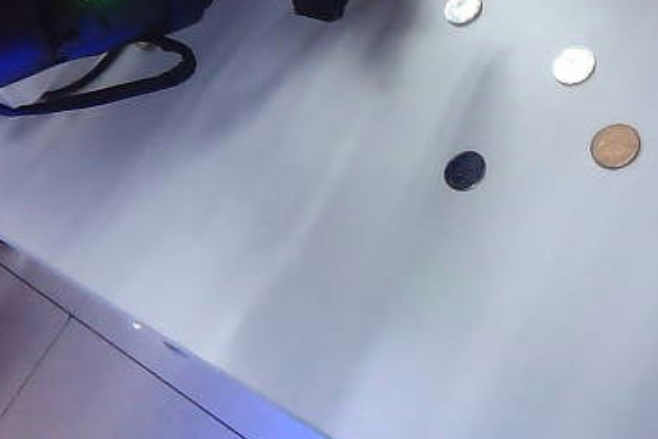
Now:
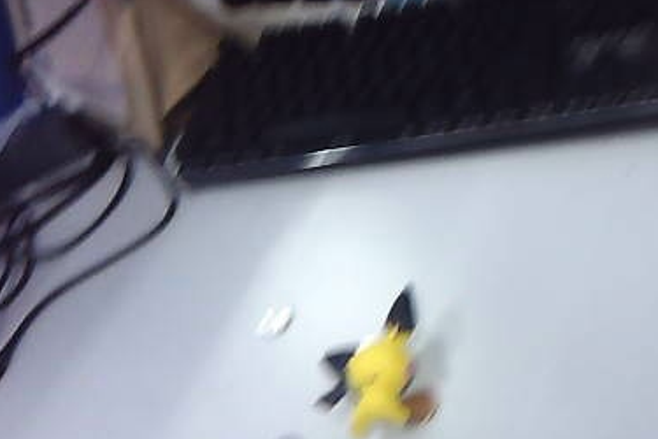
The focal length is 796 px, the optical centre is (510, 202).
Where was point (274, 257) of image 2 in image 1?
out of view
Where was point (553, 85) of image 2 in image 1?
out of view
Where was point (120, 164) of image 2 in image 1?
out of view
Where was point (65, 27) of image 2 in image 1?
out of view
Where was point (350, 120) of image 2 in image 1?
out of view
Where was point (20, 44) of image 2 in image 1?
out of view
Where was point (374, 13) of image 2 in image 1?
out of view
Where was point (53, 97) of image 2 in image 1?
out of view
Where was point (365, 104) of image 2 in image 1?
out of view
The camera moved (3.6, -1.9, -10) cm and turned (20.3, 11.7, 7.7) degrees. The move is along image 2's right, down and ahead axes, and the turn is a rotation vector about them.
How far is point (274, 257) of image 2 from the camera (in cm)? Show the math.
In image 1: out of view, so can't triangulate
Estimated depth ≈ 51.8 cm
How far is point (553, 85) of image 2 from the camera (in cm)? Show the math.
In image 1: out of view, so can't triangulate
Estimated depth ≈ 50.2 cm
